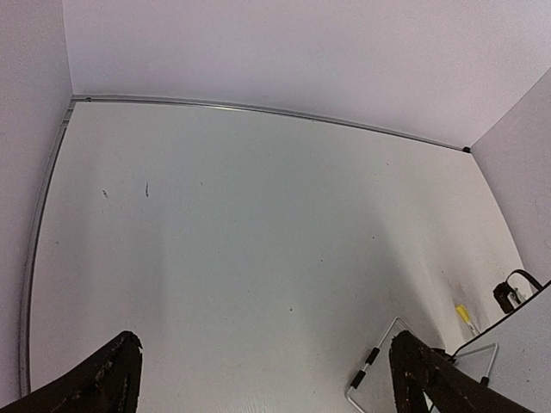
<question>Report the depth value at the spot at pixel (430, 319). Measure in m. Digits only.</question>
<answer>0.432</answer>
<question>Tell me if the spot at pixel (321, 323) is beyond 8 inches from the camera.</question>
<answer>yep</answer>
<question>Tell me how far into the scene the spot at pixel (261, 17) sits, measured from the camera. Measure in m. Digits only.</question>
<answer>0.426</answer>
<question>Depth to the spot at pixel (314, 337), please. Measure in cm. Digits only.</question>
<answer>36.3</answer>
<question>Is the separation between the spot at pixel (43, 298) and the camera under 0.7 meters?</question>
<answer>yep</answer>
